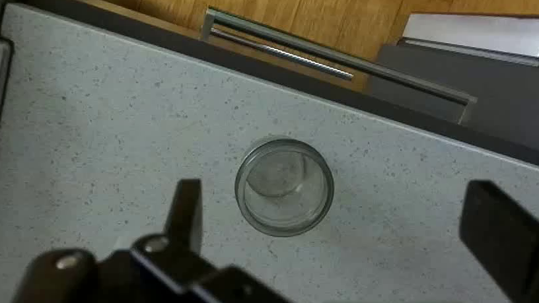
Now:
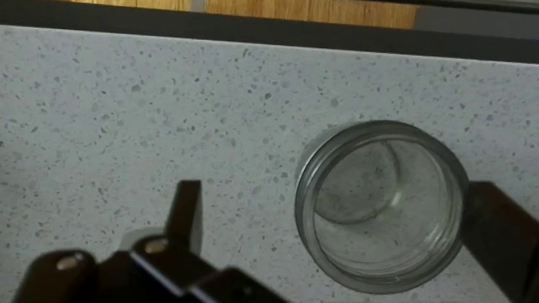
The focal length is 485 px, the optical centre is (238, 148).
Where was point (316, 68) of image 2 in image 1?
[269, 98]
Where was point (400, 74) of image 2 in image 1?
[318, 113]
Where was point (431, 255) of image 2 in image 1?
[305, 221]
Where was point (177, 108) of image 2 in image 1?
[179, 102]
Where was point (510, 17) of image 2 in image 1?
[408, 88]
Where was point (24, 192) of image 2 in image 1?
[71, 131]
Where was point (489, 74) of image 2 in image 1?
[371, 125]
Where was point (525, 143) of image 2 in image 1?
[383, 171]
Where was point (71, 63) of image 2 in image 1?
[121, 59]
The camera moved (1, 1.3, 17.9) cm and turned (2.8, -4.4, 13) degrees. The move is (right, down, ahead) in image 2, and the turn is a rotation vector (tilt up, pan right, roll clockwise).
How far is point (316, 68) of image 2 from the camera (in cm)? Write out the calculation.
Same point in image 1: (269, 98)
Lens distortion: small
Without the rotation = (269, 98) rotated by (-2.8, 4.4, -13) degrees = (297, 111)
Disparity in y = 111 - 68 = 43 px
Pixels from centre = 111 - 148 = -37 px
Depth = (focal length × move down - pixels from centre × move ahead) / disparity = (485 × 1.3 - (-37) × 17.9) / 43 = (630.5 - (-662.3)) / 43 = 1292.8 / 43 = 30.1 cm
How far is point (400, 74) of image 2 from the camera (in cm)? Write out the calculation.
Same point in image 1: (318, 113)
Lens distortion: small
Without the rotation = (318, 113) rotated by (-2.8, 4.4, -13) degrees = (349, 115)
Disparity in x = 349 - 400 = -51 px
Pixels from centre = 349 - 238 = 111 px
Depth = (focal length × move right - pixels from centre × move ahead) / disparity = (485 × 1 - 111 × 17.9) / (-51) = (485 - 1986.9) / (-51) = -1501.9 / (-51) = 29.4 cm
